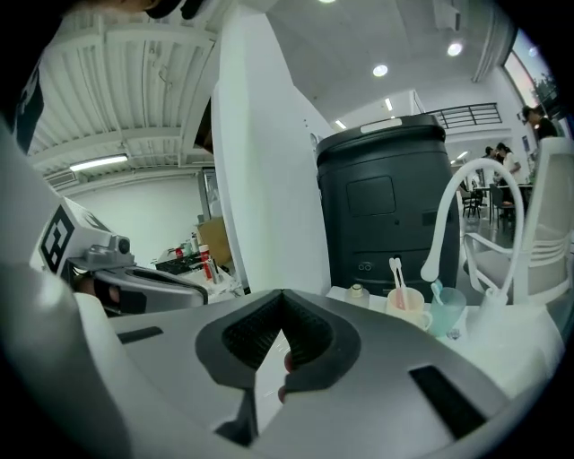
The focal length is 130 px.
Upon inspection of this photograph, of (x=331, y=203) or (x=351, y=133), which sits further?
(x=331, y=203)

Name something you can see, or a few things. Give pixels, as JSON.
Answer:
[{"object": "curved white faucet", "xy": [439, 229]}]

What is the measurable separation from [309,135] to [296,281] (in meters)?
0.52

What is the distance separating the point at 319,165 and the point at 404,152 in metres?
0.32

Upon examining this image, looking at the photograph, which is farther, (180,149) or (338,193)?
(180,149)

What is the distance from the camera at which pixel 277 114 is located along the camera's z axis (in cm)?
35.0

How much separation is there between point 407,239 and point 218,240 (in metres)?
1.44

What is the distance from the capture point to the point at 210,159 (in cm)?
293.5

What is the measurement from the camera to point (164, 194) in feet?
9.22

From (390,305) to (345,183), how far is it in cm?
40.0

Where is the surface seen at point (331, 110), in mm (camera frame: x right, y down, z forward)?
(1661, -4184, 3896)

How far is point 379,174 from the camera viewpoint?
38.0 cm

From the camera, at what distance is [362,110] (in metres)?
3.66

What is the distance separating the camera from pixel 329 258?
0.56 metres

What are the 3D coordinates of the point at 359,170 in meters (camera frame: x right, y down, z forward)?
(0.255, -0.191, 0.417)

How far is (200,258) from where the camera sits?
116.9 centimetres

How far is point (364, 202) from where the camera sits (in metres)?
0.42
